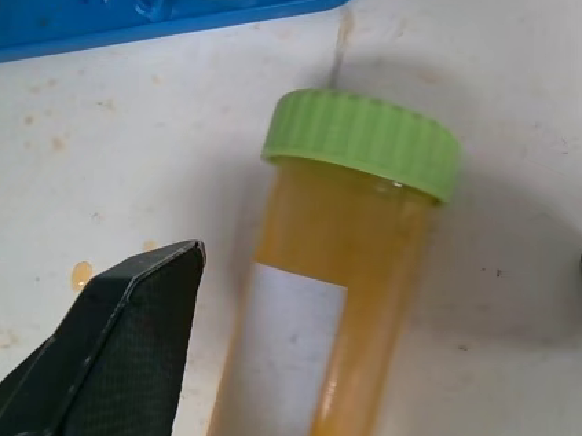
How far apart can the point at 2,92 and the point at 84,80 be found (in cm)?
2.5

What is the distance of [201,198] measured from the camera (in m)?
0.126

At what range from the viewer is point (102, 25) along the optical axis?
13.1 cm

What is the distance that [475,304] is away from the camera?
0.339ft

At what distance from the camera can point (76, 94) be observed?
0.462ft

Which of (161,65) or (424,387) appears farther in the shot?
(161,65)

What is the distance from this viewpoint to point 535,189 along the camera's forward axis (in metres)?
0.103

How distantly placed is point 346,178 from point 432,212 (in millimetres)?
25

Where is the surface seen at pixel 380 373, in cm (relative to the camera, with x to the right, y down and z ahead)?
(1.7, 3.0, 10.3)

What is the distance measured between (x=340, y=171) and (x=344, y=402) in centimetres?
4.1

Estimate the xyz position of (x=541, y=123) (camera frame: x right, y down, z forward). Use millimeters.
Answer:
(50, -19, 105)

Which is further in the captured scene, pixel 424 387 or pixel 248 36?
pixel 248 36

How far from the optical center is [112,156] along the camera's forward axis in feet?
0.444

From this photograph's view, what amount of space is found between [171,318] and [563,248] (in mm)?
73

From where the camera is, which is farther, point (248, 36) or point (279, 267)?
point (248, 36)

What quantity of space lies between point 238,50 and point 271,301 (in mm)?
63

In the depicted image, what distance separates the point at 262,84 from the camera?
4.93 inches

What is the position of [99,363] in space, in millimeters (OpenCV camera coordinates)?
(-22, 17, 65)

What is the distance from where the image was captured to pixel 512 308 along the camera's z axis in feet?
0.333

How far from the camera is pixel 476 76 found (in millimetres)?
110

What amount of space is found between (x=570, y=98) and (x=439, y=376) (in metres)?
0.061
